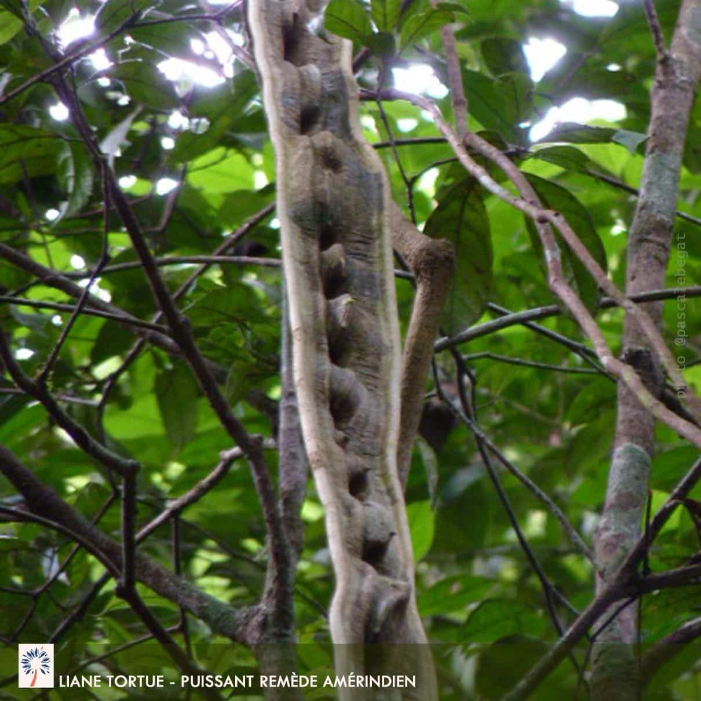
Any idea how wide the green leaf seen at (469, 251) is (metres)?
0.07

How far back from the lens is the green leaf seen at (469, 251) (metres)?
1.98

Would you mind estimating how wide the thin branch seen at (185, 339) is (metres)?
0.02

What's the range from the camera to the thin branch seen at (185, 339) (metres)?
1.73

